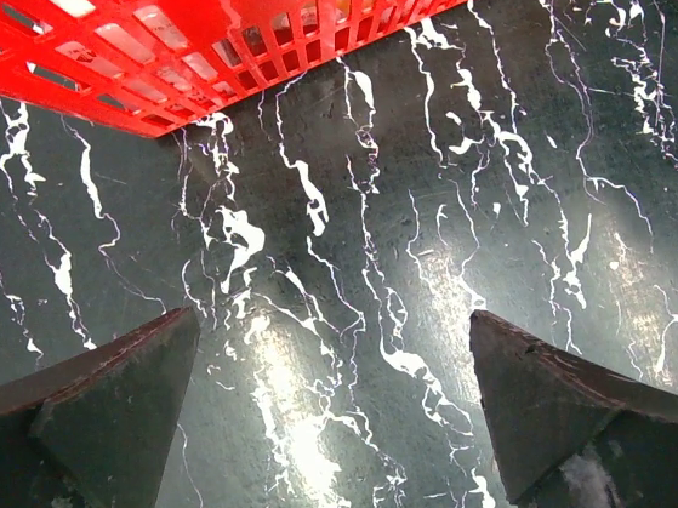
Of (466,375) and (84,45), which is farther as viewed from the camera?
(466,375)

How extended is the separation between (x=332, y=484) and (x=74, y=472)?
0.273 metres

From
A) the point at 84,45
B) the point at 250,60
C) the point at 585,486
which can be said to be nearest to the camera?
the point at 585,486

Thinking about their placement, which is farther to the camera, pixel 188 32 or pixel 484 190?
pixel 484 190

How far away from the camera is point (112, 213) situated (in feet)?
1.051

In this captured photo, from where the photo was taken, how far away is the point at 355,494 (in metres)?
0.322

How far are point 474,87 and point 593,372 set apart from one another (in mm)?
271

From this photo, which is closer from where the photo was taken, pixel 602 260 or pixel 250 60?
pixel 250 60

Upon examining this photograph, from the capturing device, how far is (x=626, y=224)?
0.324 m

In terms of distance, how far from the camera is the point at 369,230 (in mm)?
322

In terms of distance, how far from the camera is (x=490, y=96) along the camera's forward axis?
12.73 inches

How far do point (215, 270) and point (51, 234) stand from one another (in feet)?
0.379

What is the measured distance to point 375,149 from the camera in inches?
12.69

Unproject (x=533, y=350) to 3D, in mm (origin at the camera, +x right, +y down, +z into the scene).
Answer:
(43, 22, 105)

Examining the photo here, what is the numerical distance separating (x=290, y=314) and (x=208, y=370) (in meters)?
0.068

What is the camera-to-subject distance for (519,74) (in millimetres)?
324

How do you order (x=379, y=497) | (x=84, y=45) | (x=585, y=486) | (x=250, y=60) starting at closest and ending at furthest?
(x=585, y=486)
(x=84, y=45)
(x=250, y=60)
(x=379, y=497)

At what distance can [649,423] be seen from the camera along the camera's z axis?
2.53 inches

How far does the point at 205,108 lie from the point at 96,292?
0.480 ft

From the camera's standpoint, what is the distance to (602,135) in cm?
32.4

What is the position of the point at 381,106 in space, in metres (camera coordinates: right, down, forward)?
(0.029, -0.101, 0.322)

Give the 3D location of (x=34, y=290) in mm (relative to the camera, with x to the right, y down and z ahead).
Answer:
(-209, 25, 320)

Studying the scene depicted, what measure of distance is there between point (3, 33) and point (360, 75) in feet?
0.728
